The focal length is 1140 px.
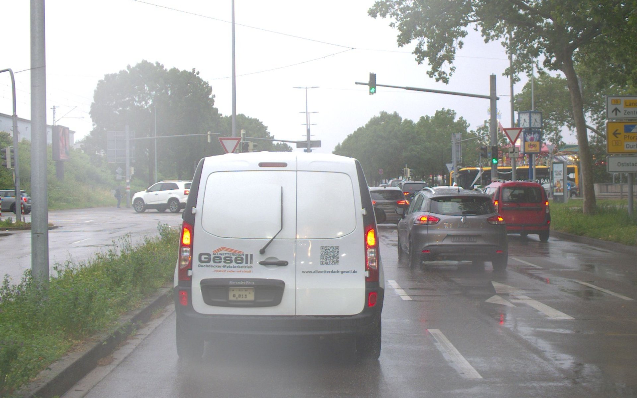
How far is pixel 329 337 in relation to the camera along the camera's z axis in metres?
8.86

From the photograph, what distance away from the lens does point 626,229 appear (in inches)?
1173

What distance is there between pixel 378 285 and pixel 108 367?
2279 mm

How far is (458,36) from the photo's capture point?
42.0 m

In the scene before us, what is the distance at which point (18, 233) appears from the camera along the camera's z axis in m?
38.3

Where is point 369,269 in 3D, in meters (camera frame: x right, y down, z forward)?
(0.42, 0.58, 8.91)

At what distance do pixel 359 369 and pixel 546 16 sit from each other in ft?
109

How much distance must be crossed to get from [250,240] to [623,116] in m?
26.3

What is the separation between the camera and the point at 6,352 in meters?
6.79

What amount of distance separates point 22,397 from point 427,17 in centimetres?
3256

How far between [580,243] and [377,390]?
86.0 feet

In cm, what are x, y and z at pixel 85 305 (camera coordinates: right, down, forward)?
(-197, 94, 969)

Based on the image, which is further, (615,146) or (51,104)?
(615,146)

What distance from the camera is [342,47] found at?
891 cm

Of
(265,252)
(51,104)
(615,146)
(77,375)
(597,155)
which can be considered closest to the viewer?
(77,375)

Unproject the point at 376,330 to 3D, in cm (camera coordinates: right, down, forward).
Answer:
(47, 105, 884)

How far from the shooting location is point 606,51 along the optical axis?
4042cm

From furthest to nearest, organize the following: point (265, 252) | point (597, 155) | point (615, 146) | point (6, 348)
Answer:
point (597, 155)
point (615, 146)
point (265, 252)
point (6, 348)

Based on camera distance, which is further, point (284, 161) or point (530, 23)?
point (530, 23)

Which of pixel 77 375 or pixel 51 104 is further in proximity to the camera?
pixel 51 104

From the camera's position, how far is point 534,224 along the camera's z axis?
2999cm

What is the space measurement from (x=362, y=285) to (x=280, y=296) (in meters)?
0.64

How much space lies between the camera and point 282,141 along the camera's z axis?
349 inches
